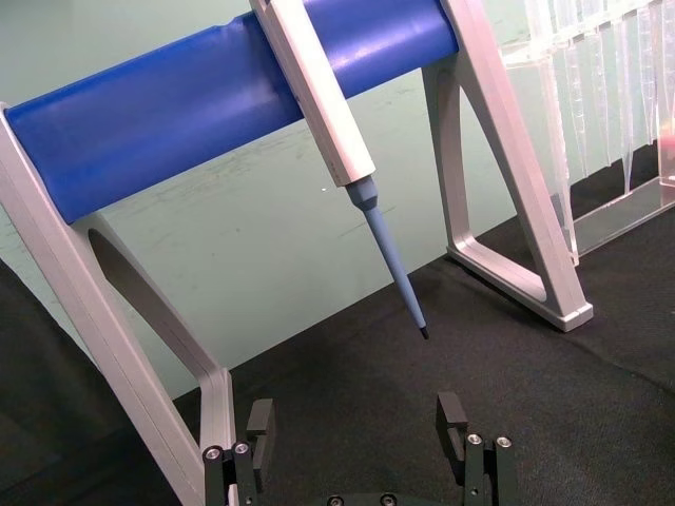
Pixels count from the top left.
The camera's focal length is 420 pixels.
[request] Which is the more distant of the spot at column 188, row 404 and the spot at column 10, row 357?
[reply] the spot at column 10, row 357
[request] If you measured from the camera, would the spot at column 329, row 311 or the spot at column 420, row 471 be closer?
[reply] the spot at column 420, row 471
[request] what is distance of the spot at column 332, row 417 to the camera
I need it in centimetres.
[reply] about 31.1 centimetres
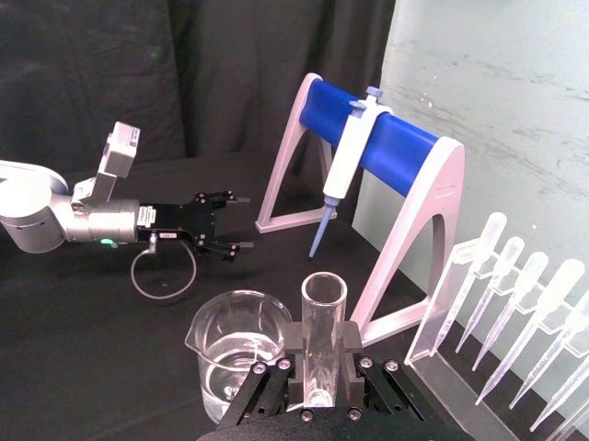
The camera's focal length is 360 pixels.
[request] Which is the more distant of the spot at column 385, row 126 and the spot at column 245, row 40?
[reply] the spot at column 245, row 40
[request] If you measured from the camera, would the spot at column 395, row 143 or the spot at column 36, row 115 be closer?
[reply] the spot at column 395, row 143
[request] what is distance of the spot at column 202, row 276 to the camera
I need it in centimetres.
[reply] about 55.9 centimetres
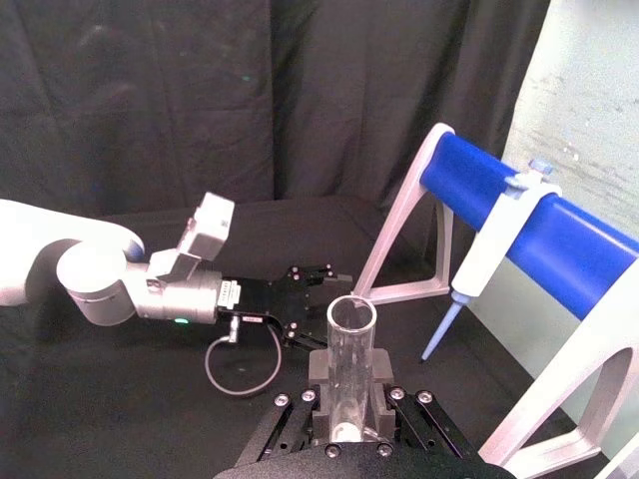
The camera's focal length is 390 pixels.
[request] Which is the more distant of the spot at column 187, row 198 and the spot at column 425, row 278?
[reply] the spot at column 187, row 198
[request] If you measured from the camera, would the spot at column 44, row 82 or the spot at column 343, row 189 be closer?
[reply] the spot at column 44, row 82
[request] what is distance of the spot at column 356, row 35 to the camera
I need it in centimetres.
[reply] about 71.2 centimetres
